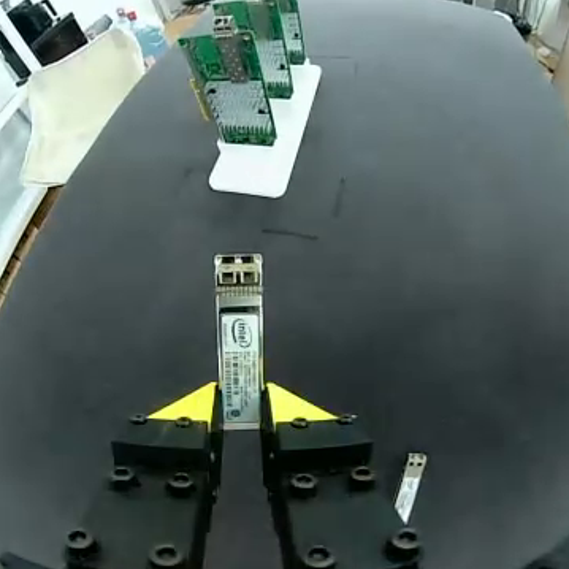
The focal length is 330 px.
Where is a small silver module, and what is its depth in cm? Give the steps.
Location: (236, 270)
Endpoints: (217, 341), (261, 341)
Apparent size = 261 − 217 = 44 px
Physical size ≈ 1.4 cm
Distance = focal length × physical size ÷ apparent size = 330 × 1.4 ÷ 44 = 10.5 cm
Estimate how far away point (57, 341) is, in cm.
29.2
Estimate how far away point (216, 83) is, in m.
0.25
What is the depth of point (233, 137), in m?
0.30
